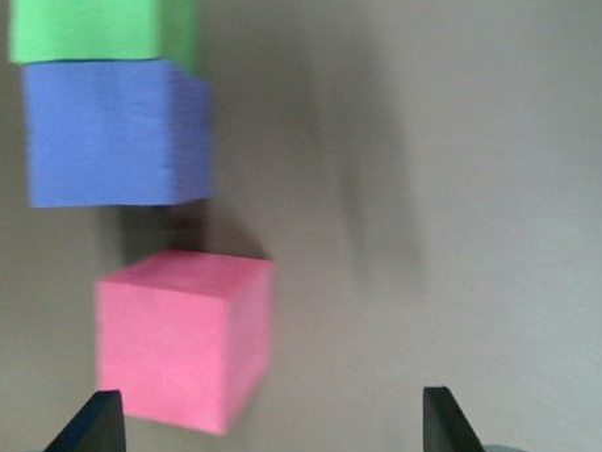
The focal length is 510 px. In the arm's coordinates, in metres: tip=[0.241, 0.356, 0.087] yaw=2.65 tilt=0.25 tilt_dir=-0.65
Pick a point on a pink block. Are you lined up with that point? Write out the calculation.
Pink block: pixel (184, 339)
Spot straight below the gripper: (329, 314)
Offset right in the image ≈ -0.046 m
Offset up in the image ≈ 0.006 m (measured in the arm's xy plane; from this camera angle, the point appears below the landing spot)
Image right, in the arm's axes = (cos(yaw), sin(yaw)) = (cos(2.65), sin(2.65)) = (-0.882, 0.472)
Image up, in the arm's axes = (-sin(yaw), cos(yaw)) = (-0.472, -0.882)
Move = offset right · image right + offset up · image up = -0.046 · (-0.882, 0.472) + 0.006 · (-0.472, -0.882) = (0.038, -0.027) m
Target = tip + move = (0.241, 0.356) + (0.038, -0.027) = (0.279, 0.329) m
Length of the move = √(0.038² + (-0.027)²) = 0.047 m
Lined up (within 0.02 m)? 0.047 ≥ 0.02, so no
